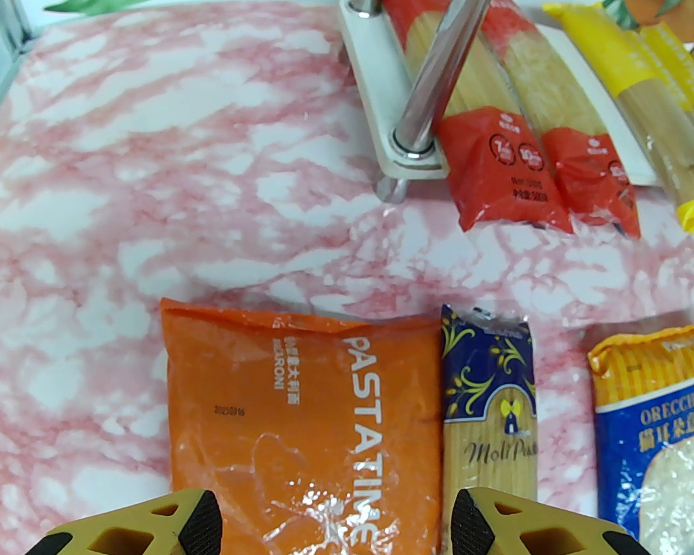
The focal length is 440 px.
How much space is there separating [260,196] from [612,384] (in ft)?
0.991

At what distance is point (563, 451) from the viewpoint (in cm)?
28.1

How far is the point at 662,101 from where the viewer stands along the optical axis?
308 millimetres

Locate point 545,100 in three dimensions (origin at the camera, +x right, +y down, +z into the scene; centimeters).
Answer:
(14.0, -12.6, 26.7)

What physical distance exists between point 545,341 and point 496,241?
0.088m

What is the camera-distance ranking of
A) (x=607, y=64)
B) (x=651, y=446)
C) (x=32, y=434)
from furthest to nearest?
(x=607, y=64) > (x=651, y=446) > (x=32, y=434)

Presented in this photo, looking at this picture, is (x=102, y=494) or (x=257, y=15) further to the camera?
(x=257, y=15)

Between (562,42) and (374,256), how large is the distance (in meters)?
0.320

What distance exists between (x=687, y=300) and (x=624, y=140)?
0.616 ft

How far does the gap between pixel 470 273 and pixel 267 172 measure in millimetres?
171

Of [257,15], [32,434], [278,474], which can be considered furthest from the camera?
[257,15]

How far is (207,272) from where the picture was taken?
291 mm

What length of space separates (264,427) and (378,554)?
9.7 cm

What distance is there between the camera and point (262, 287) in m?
0.293

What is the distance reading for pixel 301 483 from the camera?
207 mm

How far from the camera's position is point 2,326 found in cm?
25.0

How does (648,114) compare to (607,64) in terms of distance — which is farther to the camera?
(607,64)

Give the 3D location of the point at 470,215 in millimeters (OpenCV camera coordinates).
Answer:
(66, -33, 228)

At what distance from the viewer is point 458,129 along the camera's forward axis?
243 mm

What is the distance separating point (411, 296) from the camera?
1.008 ft

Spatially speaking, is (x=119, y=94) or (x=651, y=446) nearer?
(x=651, y=446)

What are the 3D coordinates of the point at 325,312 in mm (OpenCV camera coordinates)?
(-14, 23, 293)

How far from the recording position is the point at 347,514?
207 millimetres
